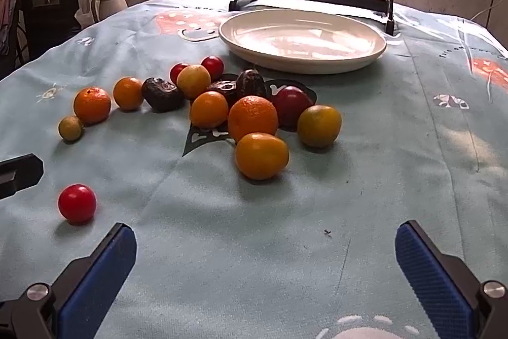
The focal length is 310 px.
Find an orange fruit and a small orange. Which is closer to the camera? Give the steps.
Orange fruit: pixel (261, 156), depth: about 23.7 cm
Small orange: pixel (92, 103), depth: about 29.7 cm
Comparison: 23.7 < 29.7
Answer: orange fruit
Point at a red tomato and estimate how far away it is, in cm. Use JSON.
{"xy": [78, 202], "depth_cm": 19.5}
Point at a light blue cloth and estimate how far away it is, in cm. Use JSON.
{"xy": [266, 309], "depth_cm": 15.8}
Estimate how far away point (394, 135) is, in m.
0.30
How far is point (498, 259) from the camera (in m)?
0.17
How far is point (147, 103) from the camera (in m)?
0.34
